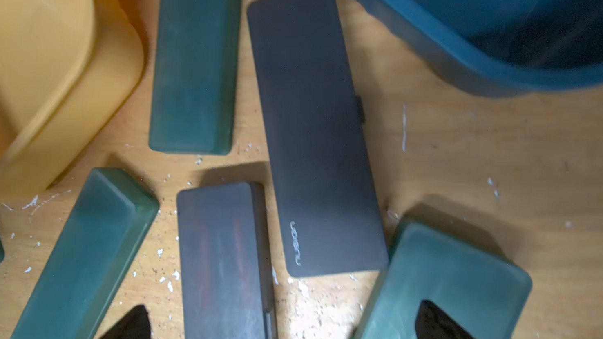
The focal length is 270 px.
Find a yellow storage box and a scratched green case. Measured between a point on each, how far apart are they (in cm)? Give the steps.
Yellow storage box: at (14, 50), depth ≈ 33.4 cm
Scratched green case: at (115, 210), depth ≈ 24.4 cm
Offset in the image plane ≈ 24.3 cm
Depth offset = 33.4 - 24.4 = 9.0 cm
Straight-line distance = sqrt(offset in the image plane^2 + depth offset^2) = sqrt(24.3^2 + 9.0^2) = 25.9 cm
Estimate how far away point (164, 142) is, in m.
0.228
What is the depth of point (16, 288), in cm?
31.4
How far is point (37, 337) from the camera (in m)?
0.260
